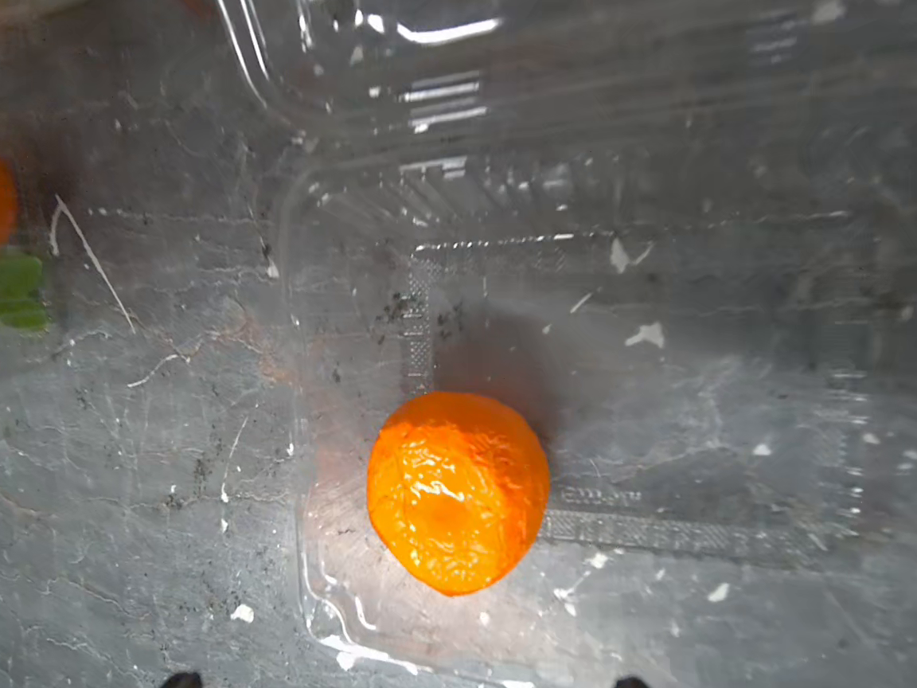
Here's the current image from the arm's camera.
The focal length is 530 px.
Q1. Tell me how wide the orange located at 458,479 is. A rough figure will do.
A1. 2in or so.

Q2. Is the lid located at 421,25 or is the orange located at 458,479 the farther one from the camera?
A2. The lid is deeper.

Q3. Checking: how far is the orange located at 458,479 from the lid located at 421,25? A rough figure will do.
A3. 5in or so.

